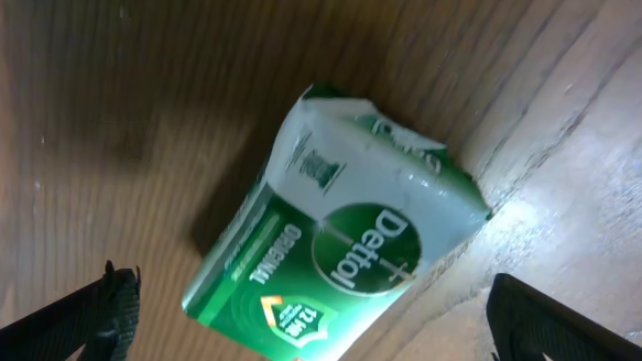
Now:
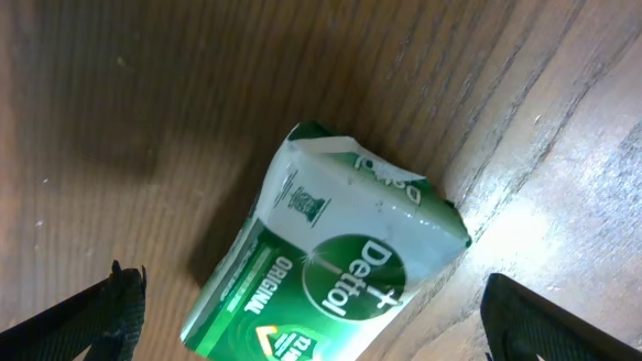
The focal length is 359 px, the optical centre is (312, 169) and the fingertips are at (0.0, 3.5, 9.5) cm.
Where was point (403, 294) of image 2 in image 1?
[416, 268]
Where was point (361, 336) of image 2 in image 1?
[369, 309]
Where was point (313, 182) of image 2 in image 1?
[327, 145]
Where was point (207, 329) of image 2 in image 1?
[209, 298]
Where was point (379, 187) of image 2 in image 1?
[398, 153]
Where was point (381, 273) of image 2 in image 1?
[395, 245]
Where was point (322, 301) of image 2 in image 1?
[330, 272]
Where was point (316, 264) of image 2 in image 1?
[327, 233]
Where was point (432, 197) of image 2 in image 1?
[451, 168]
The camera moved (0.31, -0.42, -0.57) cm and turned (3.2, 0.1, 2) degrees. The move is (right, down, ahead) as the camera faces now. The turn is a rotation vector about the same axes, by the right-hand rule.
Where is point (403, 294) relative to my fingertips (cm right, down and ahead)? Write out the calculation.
Same point in image 1: (416, 268)
Lens distortion: small
Corrected for the turn = (416, 268) rotated by (-3.2, -0.1, -2) degrees = (421, 286)
Parallax in x = 421 − 403 = 18 px
Pixels from centre = 421 − 312 = 109 px
Depth = (focal length × move right − pixels from centre × move ahead) ÷ parallax = (359 × 0.31 − 109 × (-0.57)) ÷ 18 = (111.29 − (-62.13)) ÷ 18 = 173.42 ÷ 18 = 9.6 cm
Right of the camera = (x − centre x) × depth ÷ focal length = (403 − 312) × 9.6 ÷ 359 = 2.4 cm
Down from the camera = (y − centre y) × depth ÷ focal length = (294 − 169) × 9.6 ÷ 359 = 3.3 cm
From the fingertips = (right, down, depth) − fingertips = (2.4, 3.3, 9.6) − (0.0, 3.5, 9.5) = (2.4, -0.2, 0.1) cm
Is that point where the fingertips would close? maybe
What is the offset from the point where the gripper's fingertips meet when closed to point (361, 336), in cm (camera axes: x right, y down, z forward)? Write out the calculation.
Same point in image 1: (369, 309)
Lens distortion: small
Corrected for the turn = (369, 309) rotated by (-3.2, -0.1, -2) degrees = (375, 330)
Parallax in x = 375 − 361 = 14 px
Pixels from centre = 375 − 312 = 63 px
Depth = (focal length × move right − pixels from centre × move ahead) ÷ parallax = (359 × 0.31 − 63 × (-0.57)) ÷ 14 = (111.29 − (-35.91)) ÷ 14 = 147.2 ÷ 14 = 10.5 cm
Right of the camera = (x − centre x) × depth ÷ focal length = (361 − 312) × 10.5 ÷ 359 = 1.4 cm
Down from the camera = (y − centre y) × depth ÷ focal length = (336 − 169) × 10.5 ÷ 359 = 4.9 cm
From the fingertips = (right, down, depth) − fingertips = (1.4, 4.9, 10.5) − (0.0, 3.5, 9.5) = (1.4, 1.4, 1.0) cm
Is that point where the fingertips would close? maybe
